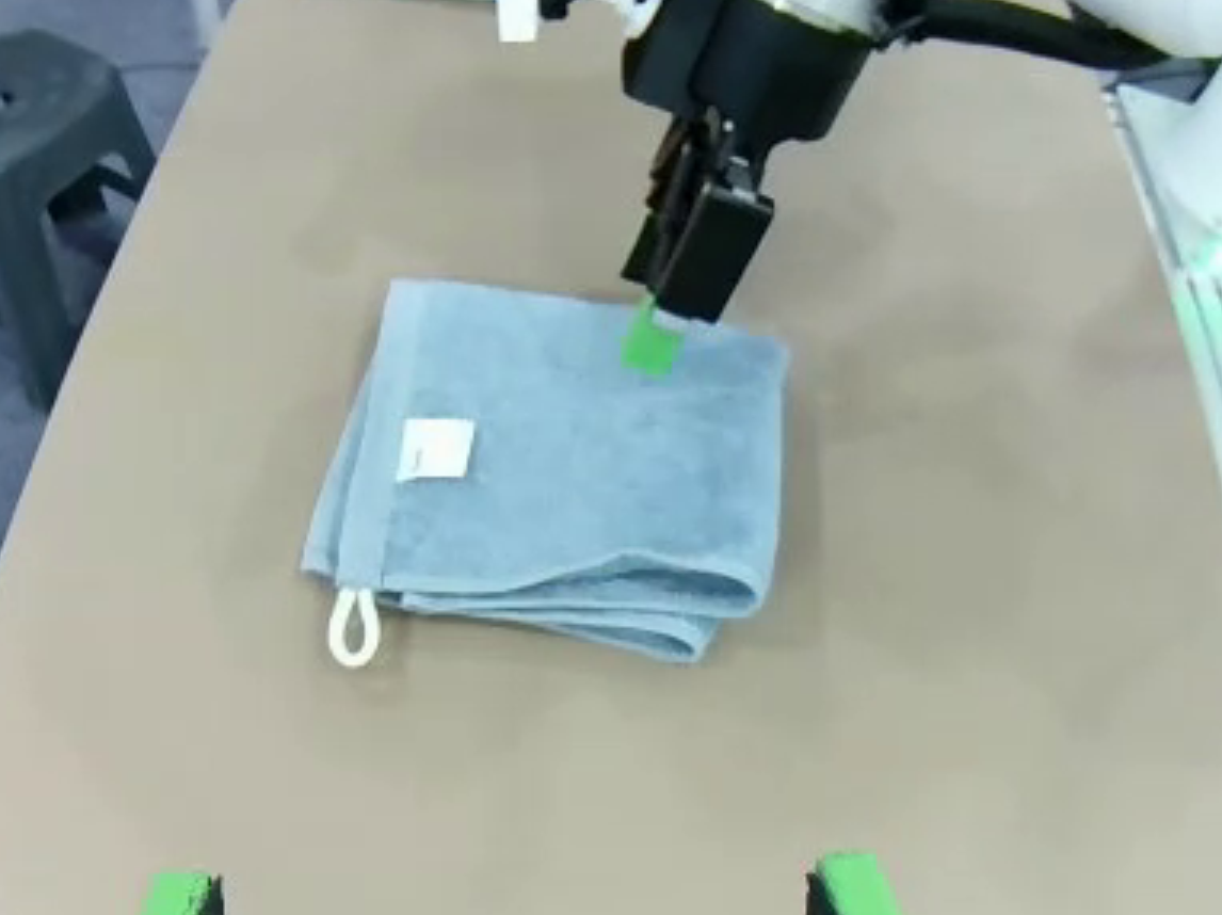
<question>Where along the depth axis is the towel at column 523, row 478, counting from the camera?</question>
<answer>Its depth is about 19.9 inches.</answer>
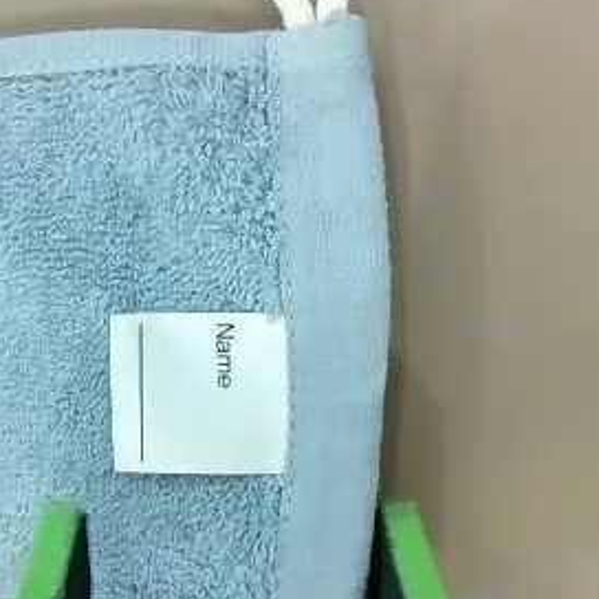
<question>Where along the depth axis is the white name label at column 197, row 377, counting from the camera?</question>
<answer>Its depth is about 6.0 inches.</answer>
